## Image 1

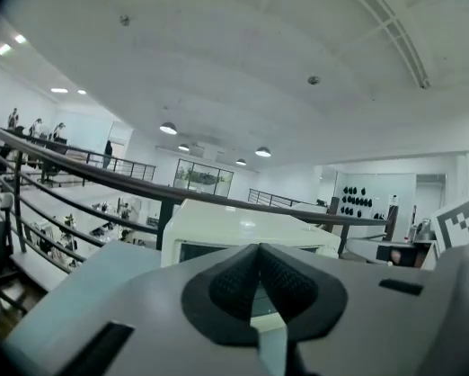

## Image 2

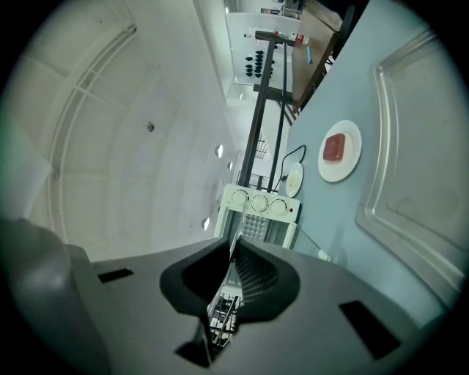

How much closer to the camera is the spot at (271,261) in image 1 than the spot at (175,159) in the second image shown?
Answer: 10.5 feet
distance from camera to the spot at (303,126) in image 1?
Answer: 11.8 feet
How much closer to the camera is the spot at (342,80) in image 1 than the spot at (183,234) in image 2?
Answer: 8.2 feet
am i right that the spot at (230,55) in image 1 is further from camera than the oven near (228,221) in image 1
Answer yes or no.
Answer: yes
